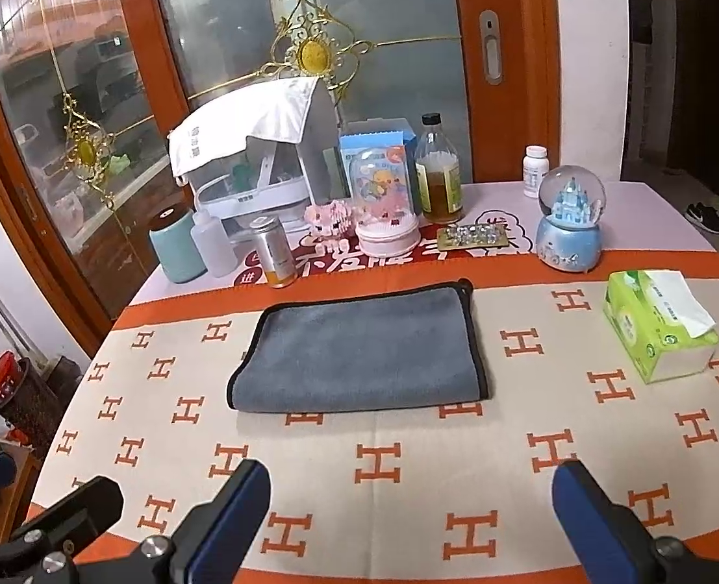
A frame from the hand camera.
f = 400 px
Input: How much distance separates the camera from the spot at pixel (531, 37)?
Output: 61.9 centimeters.
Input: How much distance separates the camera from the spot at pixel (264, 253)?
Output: 61.7 centimeters.
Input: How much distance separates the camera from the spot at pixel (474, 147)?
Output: 80.6 centimeters.
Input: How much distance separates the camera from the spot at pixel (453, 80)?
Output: 73.5 centimeters.
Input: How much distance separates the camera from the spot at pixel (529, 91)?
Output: 69.9 centimeters.
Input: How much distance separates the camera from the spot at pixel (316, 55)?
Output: 72.1 centimeters.
